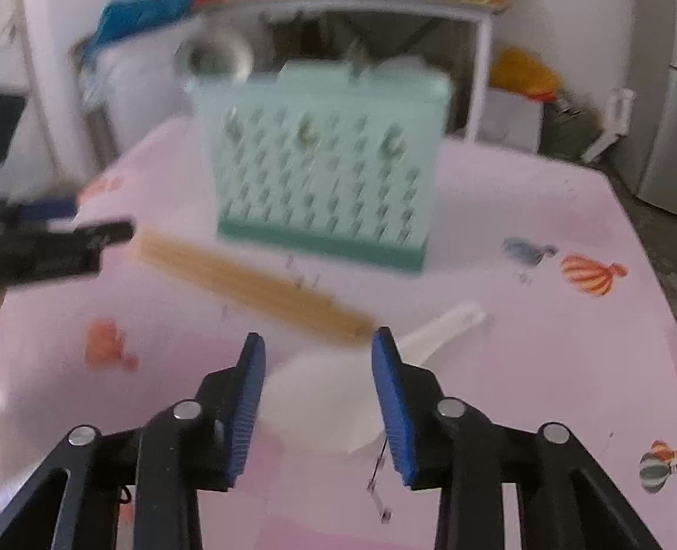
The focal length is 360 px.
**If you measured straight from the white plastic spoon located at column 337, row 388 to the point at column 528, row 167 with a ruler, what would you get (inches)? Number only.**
16.9

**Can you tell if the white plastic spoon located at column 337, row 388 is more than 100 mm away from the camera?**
Yes

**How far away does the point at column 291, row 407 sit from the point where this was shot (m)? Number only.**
0.197

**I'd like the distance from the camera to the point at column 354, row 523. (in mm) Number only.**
148

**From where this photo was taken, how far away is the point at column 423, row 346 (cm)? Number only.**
23.2

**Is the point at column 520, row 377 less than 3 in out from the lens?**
No

